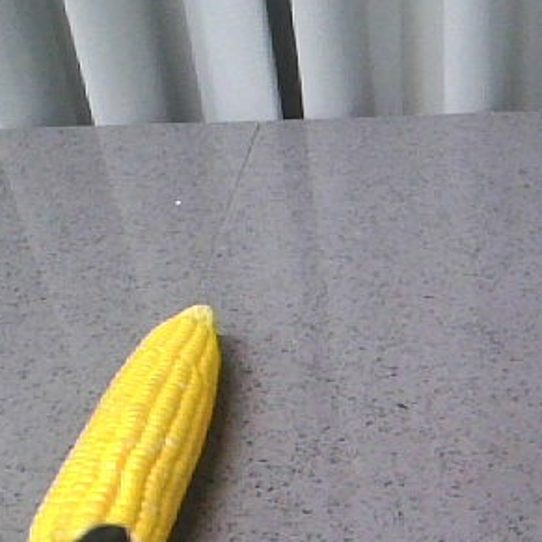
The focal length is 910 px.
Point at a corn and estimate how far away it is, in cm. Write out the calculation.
Location: (125, 474)
Endpoints: (83, 427), (193, 470)
Apparent size = sqrt((193 - 83)^2 + (470 - 427)^2) = 118 px
True size ≈ 4.6 cm
Distance from the camera = focal length * true size / apparent size = 910 * 4.6 / 118 = 35.5 cm
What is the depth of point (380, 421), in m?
0.433
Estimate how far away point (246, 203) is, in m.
0.622
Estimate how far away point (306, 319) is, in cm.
50.7
